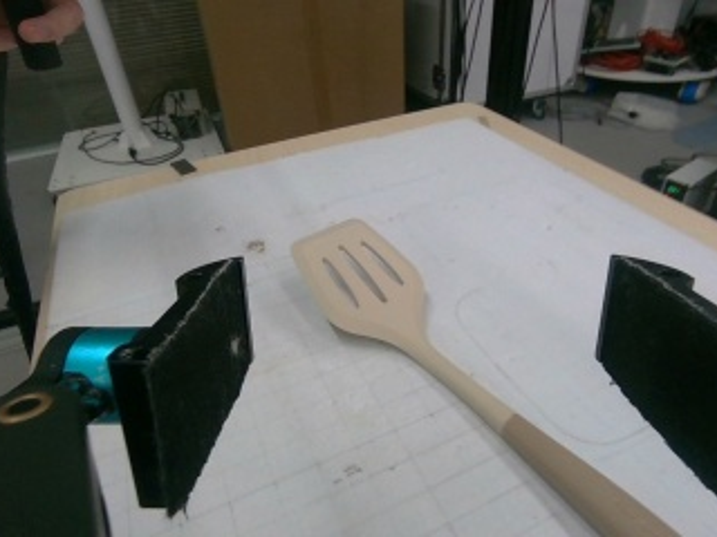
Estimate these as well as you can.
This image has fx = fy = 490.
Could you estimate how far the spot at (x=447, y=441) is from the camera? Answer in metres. The distance between the lens and the spot at (x=447, y=441) is 0.267 m.
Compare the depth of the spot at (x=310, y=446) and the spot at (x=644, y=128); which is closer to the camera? Measured from the camera, the closer of the spot at (x=310, y=446) and the spot at (x=644, y=128) is the spot at (x=310, y=446).
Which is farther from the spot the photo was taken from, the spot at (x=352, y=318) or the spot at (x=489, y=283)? For the spot at (x=352, y=318) versus the spot at (x=489, y=283), the deeper object is the spot at (x=489, y=283).
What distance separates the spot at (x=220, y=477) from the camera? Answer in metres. The distance from the camera to the spot at (x=220, y=477) is 0.261 m.
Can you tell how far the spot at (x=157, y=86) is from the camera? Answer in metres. The camera is separated from the spot at (x=157, y=86) by 2.345 m.
